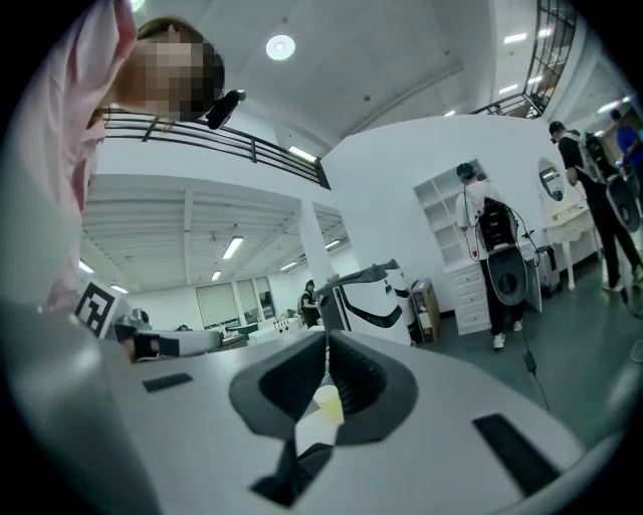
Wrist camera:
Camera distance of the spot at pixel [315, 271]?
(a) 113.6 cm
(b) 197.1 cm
b
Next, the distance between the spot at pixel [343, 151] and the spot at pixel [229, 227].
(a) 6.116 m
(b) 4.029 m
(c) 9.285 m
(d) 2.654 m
d
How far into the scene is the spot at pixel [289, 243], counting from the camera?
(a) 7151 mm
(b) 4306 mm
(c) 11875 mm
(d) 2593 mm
b
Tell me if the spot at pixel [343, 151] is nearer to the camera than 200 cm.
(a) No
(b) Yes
a
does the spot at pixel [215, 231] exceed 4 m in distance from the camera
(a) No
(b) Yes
a
